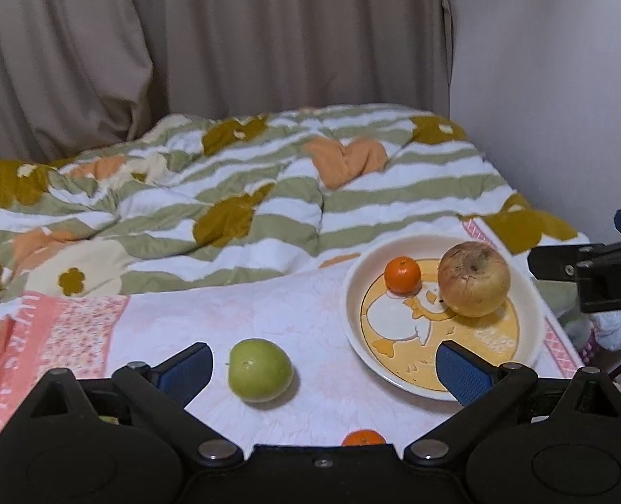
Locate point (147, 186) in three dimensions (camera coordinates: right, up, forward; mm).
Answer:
(-441, 180, 892)

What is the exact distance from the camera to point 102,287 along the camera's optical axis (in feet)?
2.23

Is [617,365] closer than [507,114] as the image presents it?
Yes

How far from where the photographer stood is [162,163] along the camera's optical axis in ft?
3.30

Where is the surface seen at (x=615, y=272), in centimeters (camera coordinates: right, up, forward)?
(11.3, -0.7, 9.7)

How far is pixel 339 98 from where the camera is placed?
4.528 feet

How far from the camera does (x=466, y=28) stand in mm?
993

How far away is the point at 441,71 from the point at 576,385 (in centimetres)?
142.2

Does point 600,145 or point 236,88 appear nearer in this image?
point 600,145

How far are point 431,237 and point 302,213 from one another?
1.311ft

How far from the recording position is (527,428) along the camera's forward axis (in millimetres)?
60

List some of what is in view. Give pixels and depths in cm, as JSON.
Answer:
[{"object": "green apple", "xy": [260, 369], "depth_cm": 27.4}]

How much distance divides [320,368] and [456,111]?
1269 mm

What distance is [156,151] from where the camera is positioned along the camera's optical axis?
1.05 m

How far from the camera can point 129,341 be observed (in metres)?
0.35

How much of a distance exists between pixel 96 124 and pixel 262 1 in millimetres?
767

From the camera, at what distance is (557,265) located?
155 millimetres

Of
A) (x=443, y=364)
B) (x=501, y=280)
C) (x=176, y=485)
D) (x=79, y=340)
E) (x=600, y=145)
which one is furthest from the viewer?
(x=600, y=145)
